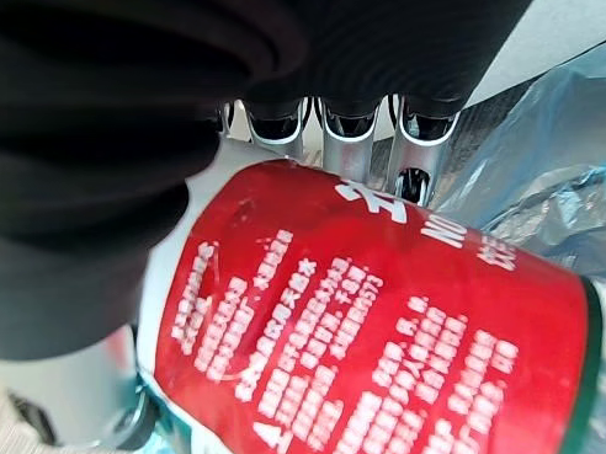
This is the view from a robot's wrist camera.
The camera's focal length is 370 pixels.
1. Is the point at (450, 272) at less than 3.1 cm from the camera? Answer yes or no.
no
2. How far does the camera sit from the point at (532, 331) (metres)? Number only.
0.064
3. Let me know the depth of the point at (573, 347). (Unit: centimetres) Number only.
6.1
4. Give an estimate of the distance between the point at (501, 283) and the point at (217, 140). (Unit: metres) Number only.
0.058
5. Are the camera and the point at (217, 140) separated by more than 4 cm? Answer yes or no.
yes
